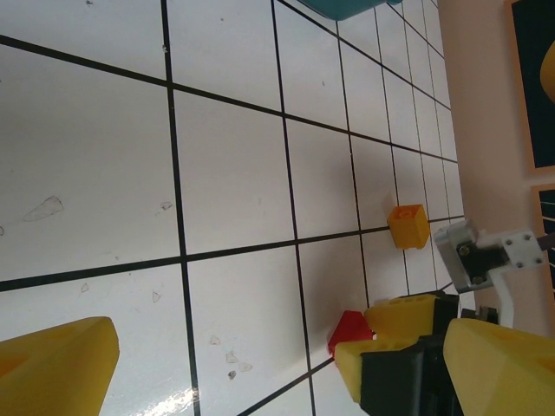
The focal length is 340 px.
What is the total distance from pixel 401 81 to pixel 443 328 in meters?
0.337

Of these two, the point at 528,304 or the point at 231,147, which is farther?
the point at 528,304

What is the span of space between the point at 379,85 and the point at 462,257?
0.268 metres

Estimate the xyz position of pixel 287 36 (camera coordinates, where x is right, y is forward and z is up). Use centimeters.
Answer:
(1.0, 28.5, 14.5)

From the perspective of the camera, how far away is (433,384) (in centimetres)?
19.9

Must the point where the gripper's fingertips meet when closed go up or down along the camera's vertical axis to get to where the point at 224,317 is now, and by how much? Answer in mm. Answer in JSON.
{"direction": "down", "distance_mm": 31}

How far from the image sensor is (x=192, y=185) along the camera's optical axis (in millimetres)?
201

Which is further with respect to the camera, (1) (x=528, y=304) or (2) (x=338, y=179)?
(1) (x=528, y=304)

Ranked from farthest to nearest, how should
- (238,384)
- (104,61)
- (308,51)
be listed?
1. (308,51)
2. (238,384)
3. (104,61)

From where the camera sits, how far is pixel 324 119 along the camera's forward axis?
0.313 m

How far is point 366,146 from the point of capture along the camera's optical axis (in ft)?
1.212

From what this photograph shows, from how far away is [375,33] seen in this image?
16.50 inches

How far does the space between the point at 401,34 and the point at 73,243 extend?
0.505 metres

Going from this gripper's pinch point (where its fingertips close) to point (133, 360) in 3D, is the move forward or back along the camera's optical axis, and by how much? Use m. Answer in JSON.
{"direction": "forward", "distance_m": 0.071}

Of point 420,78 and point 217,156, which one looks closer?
point 217,156

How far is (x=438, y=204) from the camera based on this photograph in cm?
52.6

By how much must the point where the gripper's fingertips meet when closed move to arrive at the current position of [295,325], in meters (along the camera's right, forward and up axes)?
(0.013, 0.160, -0.051)

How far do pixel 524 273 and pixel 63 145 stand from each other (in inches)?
28.42

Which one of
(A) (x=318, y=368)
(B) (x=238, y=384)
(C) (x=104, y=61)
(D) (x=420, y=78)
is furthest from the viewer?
(D) (x=420, y=78)

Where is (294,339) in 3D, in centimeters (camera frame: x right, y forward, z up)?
(1.4, 25.1, -9.5)

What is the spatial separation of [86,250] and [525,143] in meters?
0.710

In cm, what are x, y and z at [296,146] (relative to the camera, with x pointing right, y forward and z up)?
(1.6, 27.8, 5.1)

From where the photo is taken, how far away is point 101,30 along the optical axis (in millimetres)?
171

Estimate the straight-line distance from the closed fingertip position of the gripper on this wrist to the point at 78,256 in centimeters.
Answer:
10.8

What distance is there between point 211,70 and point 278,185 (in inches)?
3.59

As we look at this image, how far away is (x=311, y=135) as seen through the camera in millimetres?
295

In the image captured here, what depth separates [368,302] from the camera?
1.102ft
